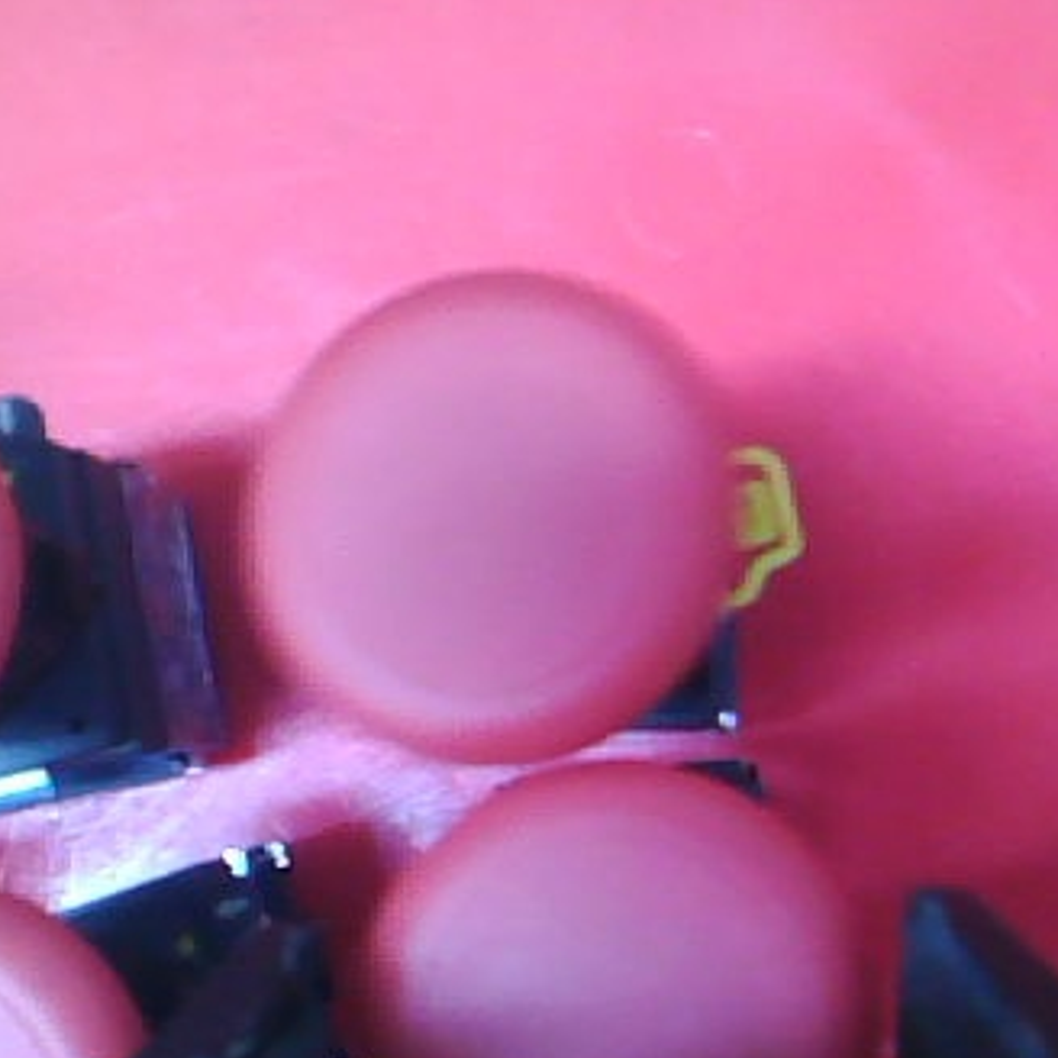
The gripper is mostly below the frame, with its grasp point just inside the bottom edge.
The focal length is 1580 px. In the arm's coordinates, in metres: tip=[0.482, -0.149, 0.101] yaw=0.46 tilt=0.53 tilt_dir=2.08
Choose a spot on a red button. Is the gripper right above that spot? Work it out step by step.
Red button: pixel (627, 1024)
Spot straight below the gripper: (637, 1034)
Error right in the picture ≈ -0.001 m
Error up in the picture ≈ 0.000 m
Picture right, in the arm's axes = (cos(yaw), sin(yaw)) = (cos(0.46), sin(0.46)) = (0.896, 0.444)
Picture up, in the arm's axes = (-sin(yaw), cos(yaw)) = (-0.444, 0.896)
Move = error right · picture right + error up · picture up = -0.001 · (0.896, 0.444) + 0.000 · (-0.444, 0.896) = (-0.001, 0.000) m
Goal = tip + move = (0.482, -0.149) + (-0.001, 0.000) = (0.481, -0.149) m
Distance to move = √((-0.001)² + 0.000²) = 0.001 m
Lined up (within 0.02 m)? 0.001 < 0.02, so yes
